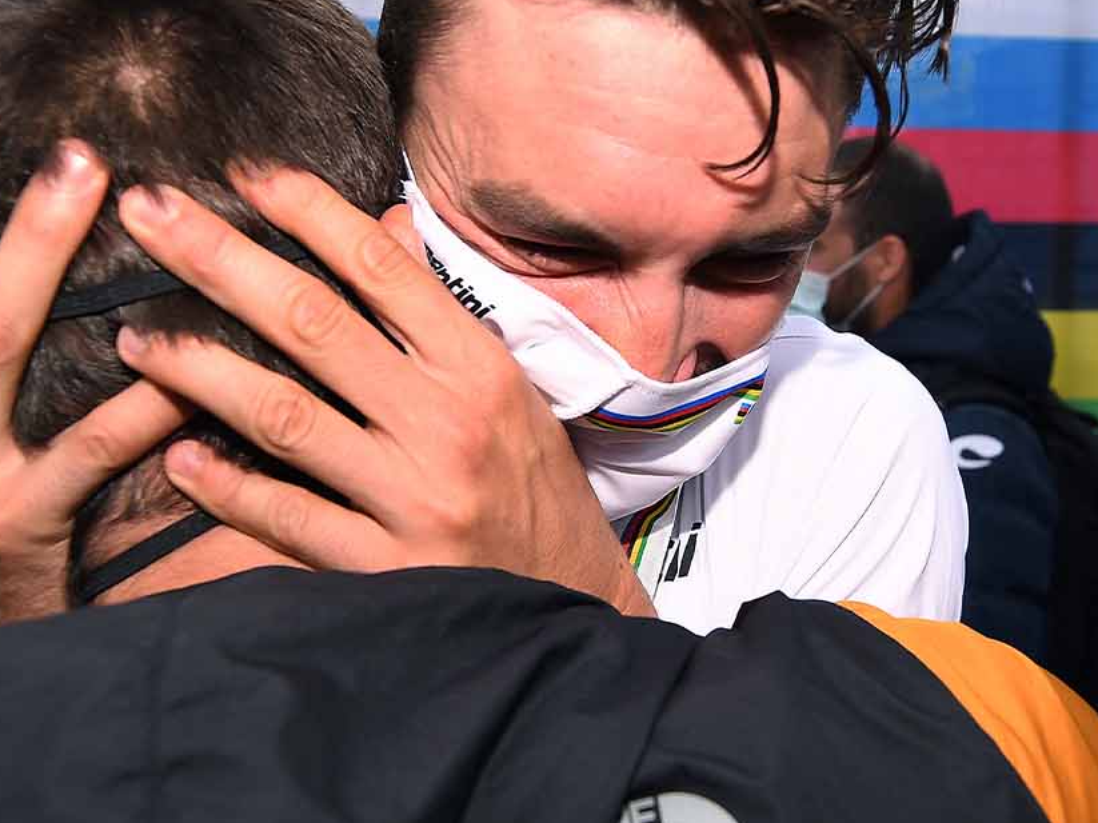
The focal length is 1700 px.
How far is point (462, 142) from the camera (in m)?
0.56
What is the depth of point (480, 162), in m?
0.55
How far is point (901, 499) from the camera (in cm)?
66.7
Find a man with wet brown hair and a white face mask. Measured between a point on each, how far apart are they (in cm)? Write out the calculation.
Man with wet brown hair: at (617, 179), depth ≈ 53.4 cm
White face mask: at (598, 378), depth ≈ 55.7 cm
Offset in the image plane ≈ 6.1 cm
Depth offset = 55.7 - 53.4 = 2.3 cm
Total distance = √(offset in the image plane² + depth offset²) = √(6.1² + 2.3²) = 6.5 cm
